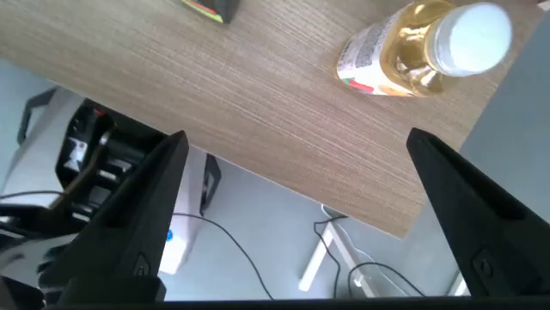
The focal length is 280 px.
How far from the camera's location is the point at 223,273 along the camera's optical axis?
1.212 m

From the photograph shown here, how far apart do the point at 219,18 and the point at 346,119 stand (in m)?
0.180

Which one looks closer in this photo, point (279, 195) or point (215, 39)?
point (215, 39)

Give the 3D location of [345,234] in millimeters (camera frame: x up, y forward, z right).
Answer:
(-325, 1104, 288)

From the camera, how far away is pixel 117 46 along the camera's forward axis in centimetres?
29.3

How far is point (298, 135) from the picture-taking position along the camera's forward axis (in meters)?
0.329

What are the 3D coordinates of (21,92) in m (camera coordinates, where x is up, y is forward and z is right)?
(0.205, 0.951, -0.862)

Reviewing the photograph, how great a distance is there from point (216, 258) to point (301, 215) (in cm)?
41.0

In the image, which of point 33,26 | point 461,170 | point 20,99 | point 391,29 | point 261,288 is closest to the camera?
point 461,170

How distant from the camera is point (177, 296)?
1.199 metres

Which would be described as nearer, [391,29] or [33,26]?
[391,29]

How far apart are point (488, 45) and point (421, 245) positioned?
4.438ft

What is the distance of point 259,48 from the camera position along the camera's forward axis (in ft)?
1.007

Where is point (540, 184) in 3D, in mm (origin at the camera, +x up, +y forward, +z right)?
(-144, 1227, 1186)

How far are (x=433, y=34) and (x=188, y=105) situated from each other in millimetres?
240

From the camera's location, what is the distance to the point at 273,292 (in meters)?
1.253

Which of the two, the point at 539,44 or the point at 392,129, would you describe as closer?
the point at 392,129

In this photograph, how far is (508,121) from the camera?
115.0 centimetres

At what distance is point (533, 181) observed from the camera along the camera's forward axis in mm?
1220

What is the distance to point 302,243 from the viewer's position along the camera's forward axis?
1.223 m

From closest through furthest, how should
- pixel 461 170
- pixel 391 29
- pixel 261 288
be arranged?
pixel 461 170
pixel 391 29
pixel 261 288

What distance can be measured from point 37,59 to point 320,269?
1.238 meters

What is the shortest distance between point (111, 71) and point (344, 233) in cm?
102.1
